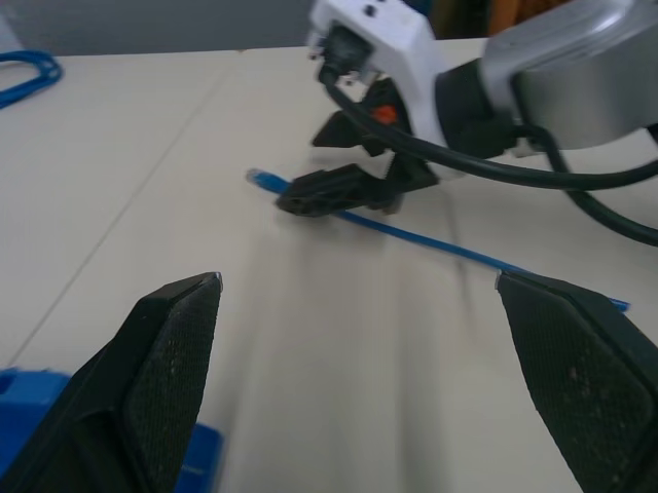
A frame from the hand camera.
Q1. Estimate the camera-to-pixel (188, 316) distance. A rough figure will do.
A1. Looks like 8 cm.

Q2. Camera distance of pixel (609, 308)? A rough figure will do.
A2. The depth is 7 cm.

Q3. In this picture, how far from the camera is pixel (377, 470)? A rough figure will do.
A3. It's about 19 cm away.

